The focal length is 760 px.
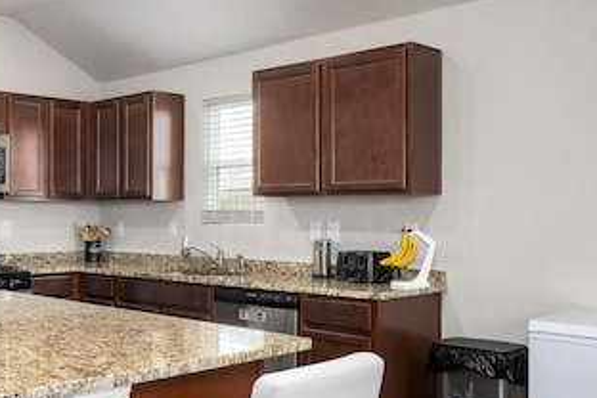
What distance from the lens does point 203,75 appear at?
5.59 metres

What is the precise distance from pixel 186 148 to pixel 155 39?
0.84 metres

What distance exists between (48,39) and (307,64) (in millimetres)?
2494

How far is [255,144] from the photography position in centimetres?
482

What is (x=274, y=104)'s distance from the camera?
4664 millimetres

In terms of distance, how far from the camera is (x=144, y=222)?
5.98 metres

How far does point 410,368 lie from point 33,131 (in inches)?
128

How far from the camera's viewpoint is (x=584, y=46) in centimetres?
389

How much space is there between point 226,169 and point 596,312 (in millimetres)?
2695

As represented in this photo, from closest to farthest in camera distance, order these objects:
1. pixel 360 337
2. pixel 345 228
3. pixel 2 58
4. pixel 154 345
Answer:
pixel 154 345 → pixel 360 337 → pixel 345 228 → pixel 2 58

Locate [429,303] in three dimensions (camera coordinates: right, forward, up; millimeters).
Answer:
(691, 4203, -564)

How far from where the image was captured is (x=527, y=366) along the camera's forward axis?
372 centimetres

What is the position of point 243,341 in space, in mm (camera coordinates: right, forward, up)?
(-158, 2157, -409)

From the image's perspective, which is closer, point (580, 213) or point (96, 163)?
point (580, 213)

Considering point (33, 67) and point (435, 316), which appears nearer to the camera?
point (435, 316)

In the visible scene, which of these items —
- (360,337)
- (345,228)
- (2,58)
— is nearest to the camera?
(360,337)

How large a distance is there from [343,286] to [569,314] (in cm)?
111

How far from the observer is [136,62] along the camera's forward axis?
5825mm

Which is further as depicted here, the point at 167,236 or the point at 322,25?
the point at 167,236

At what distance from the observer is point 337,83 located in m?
4.36

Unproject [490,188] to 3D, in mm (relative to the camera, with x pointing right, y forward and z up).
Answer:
(997, 4192, 53)

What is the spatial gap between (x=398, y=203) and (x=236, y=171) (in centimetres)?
139

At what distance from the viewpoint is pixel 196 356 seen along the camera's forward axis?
1888 mm
